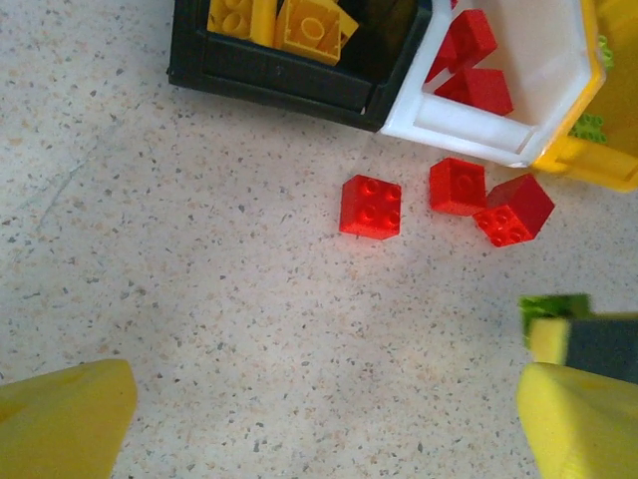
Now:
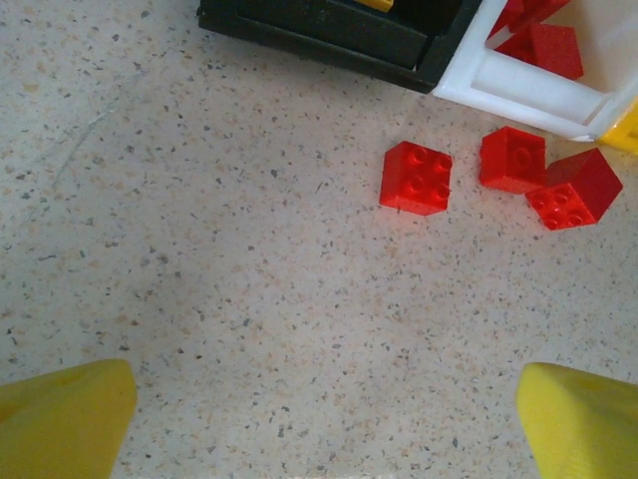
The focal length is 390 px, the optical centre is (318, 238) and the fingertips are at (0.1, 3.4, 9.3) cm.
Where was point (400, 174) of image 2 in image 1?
[356, 204]
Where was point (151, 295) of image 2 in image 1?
[130, 325]
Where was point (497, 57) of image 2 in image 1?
[434, 99]
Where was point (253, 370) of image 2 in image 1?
[228, 390]
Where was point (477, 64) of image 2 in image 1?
[417, 106]
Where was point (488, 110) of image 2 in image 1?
[432, 144]
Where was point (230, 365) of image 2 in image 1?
[207, 386]
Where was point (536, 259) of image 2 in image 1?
[486, 274]
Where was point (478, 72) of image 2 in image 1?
[418, 112]
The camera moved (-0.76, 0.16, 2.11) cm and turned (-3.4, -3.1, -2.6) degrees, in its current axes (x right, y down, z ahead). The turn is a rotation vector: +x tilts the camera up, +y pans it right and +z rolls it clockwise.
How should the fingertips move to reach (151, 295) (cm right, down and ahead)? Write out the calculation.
In image 1: (130, 325)
Lens distortion: small
Without the rotation = (130, 325) rotated by (3.4, 3.1, 2.6) degrees = (154, 291)
Disparity in y = 291 - 295 = -4 px, too small to triangulate
Depth ~ 16.9 cm
Right of the camera = (x - centre x) * depth / focal length = (151 - 318) * 16.9 / 390 = -7.2 cm
Down from the camera = (y - centre y) * depth / focal length = (295 - 238) * 16.9 / 390 = 2.5 cm
From the fingertips = (right, down, depth) - fingertips = (-7.2, 2.5, 16.9) - (0.1, 3.4, 9.3) = (-7.3, -0.9, 7.6) cm
If I closed now, would that point be between the fingertips? no
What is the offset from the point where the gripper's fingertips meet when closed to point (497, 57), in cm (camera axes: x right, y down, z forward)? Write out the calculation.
In image 1: (434, 99)
Lens distortion: small
Without the rotation = (434, 99) rotated by (3.4, 3.1, 2.6) degrees = (467, 76)
Disparity in x = 467 - 497 = -30 px
Pixels from centre = 467 - 318 = 149 px
Depth = (focal length * move right - pixels from centre * move ahead) / disparity = (390 * (-0.76) - 149 * 2.11) / (-30) = (-296.4 - 314.39) / (-30) = -610.79 / (-30) = 20.4 cm
Right of the camera ~ 9.5 cm
Down from the camera ~ -9.6 cm
From the fingertips = (right, down, depth) - fingertips = (9.5, -9.6, 20.4) - (0.1, 3.4, 9.3) = (9.4, -13.0, 11.1) cm
If I closed now, would that point be between the fingertips? no
